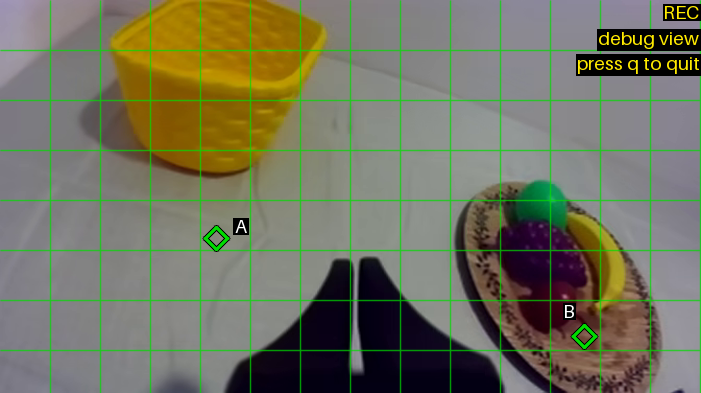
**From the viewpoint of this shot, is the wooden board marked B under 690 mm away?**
yes

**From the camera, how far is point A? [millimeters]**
334 mm

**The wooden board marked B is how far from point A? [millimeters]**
396 mm

